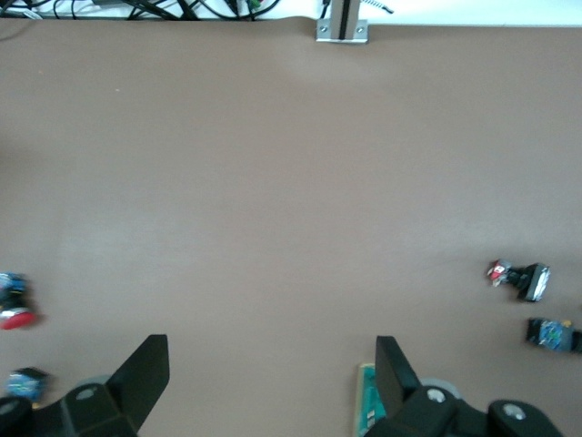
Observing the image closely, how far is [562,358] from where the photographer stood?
18.53 inches

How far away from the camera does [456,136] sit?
53.2 cm

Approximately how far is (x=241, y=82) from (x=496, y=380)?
1.863ft

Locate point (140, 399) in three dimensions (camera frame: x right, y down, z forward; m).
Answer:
(-0.055, 0.063, 0.125)

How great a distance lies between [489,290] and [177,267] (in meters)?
0.444

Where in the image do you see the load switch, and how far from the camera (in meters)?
(368, 411), 0.441 meters

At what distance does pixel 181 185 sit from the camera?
53.2 centimetres

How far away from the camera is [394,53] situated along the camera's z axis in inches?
22.02

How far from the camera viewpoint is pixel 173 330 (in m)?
0.495

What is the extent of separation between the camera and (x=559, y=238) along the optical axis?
1.637ft

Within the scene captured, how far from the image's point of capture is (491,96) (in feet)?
1.775

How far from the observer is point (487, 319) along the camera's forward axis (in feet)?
1.584

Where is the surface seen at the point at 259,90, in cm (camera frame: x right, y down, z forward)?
(-5.4, -20.8, 55.5)

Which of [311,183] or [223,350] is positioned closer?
[223,350]

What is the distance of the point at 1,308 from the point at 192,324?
0.871 feet

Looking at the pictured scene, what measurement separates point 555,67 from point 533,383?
1.548ft

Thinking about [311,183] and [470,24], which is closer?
[311,183]

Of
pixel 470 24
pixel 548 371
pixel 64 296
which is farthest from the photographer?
pixel 470 24
